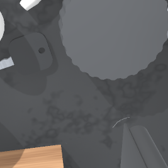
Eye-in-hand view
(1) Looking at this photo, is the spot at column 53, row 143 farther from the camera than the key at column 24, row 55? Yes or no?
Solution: Yes.
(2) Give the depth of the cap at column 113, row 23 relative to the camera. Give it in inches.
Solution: 7.0 inches.
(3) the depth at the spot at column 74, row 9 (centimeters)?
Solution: 17.3 centimeters.
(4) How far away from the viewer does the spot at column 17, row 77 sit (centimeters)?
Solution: 20.7 centimeters.
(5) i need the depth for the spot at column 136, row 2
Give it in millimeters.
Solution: 176 millimeters.
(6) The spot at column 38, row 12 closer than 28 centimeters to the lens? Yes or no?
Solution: Yes.
